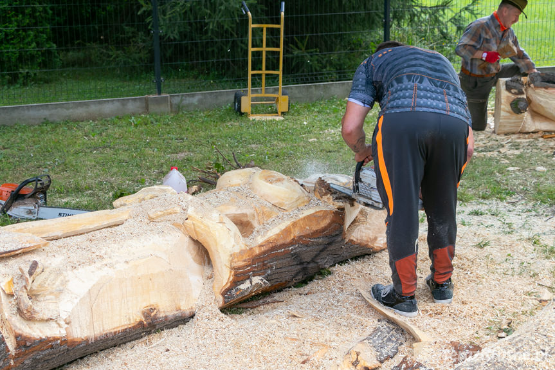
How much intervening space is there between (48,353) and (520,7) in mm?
5798

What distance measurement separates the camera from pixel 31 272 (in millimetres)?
2219

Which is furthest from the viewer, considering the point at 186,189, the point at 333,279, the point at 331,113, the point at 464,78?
the point at 331,113

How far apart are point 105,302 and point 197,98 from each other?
6357 millimetres

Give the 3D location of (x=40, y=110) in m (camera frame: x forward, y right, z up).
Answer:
(7.52, -3.48, 1.09)

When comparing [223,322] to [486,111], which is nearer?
[223,322]

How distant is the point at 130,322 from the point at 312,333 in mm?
897

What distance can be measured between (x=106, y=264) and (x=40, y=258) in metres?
0.30

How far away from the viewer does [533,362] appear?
2133 millimetres

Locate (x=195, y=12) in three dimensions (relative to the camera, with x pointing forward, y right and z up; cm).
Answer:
(885, -141, 298)

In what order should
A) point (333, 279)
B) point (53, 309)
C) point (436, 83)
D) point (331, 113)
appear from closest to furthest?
point (53, 309), point (436, 83), point (333, 279), point (331, 113)

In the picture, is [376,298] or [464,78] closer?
[376,298]

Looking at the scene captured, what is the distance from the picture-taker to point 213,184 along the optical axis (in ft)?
14.6

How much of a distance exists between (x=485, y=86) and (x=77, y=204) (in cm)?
510

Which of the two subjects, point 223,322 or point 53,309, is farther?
point 223,322

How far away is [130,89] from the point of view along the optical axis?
839 centimetres

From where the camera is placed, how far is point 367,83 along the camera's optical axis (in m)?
2.77

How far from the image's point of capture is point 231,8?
8.51 m

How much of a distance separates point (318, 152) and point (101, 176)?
96.3 inches

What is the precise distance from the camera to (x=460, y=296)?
2.95 meters

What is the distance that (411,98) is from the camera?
8.35ft

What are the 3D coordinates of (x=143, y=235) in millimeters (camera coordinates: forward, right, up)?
(2674, -698, -262)

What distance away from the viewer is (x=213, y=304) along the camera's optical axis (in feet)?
8.86
